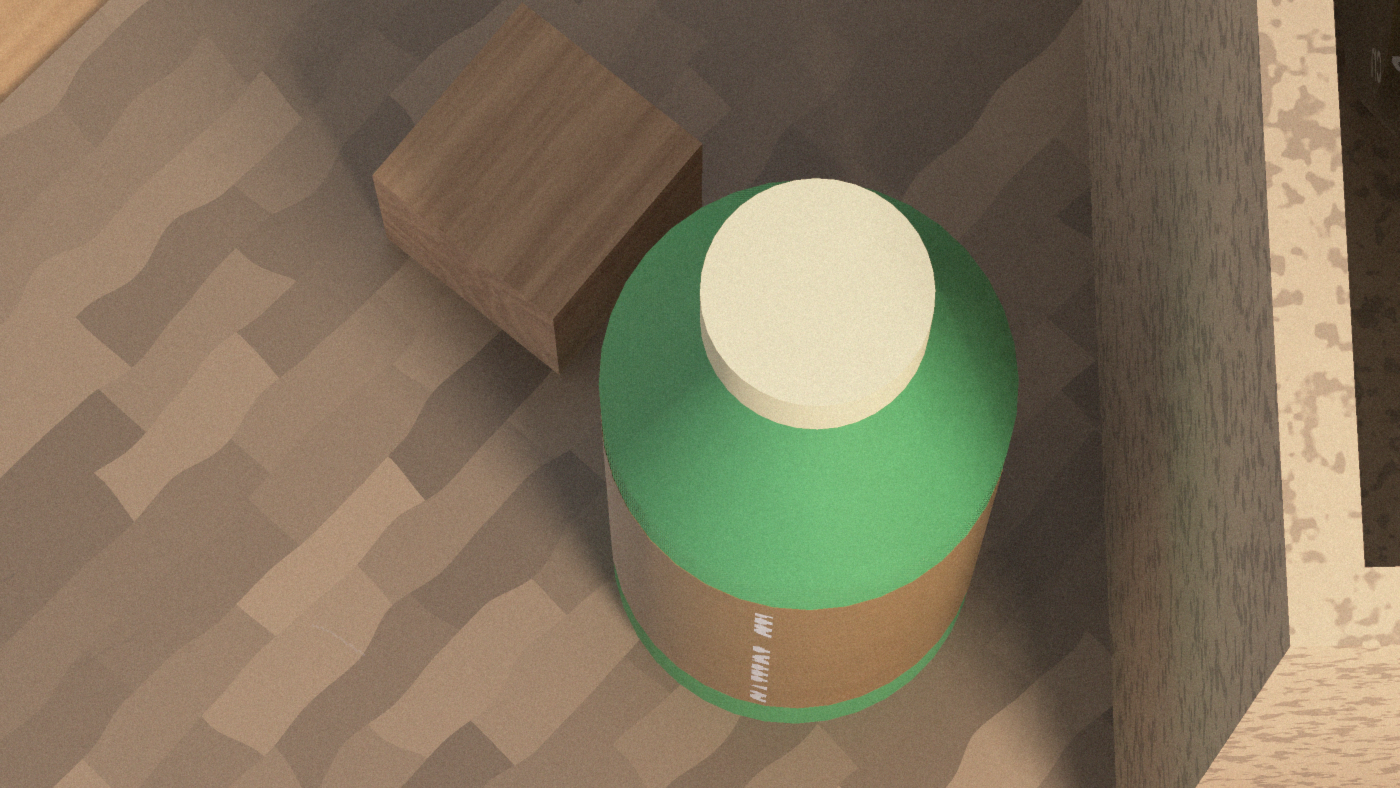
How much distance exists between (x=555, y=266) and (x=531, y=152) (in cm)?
1.9

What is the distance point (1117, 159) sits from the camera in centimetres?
73.2

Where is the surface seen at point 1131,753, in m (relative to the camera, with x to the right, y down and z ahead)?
(0.066, 0.055, 0.730)

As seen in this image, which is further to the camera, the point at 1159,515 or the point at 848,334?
the point at 1159,515

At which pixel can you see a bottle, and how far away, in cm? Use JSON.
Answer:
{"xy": [802, 445], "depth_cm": 62.7}

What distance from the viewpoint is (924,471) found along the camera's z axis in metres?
0.640

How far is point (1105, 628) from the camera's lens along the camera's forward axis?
2.503 ft

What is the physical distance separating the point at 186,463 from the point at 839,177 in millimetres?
116

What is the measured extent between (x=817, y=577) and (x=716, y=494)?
2.0 centimetres

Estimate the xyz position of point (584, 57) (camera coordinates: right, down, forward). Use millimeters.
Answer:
(-18, -53, 747)

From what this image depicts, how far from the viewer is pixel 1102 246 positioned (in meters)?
0.761

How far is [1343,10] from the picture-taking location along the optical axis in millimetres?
769

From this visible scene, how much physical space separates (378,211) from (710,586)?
136 millimetres

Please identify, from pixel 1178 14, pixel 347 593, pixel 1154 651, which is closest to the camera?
pixel 1178 14

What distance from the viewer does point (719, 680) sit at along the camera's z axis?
73.6 cm

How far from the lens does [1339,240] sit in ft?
1.804

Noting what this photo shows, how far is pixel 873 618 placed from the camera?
681mm

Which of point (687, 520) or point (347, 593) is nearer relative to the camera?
point (687, 520)
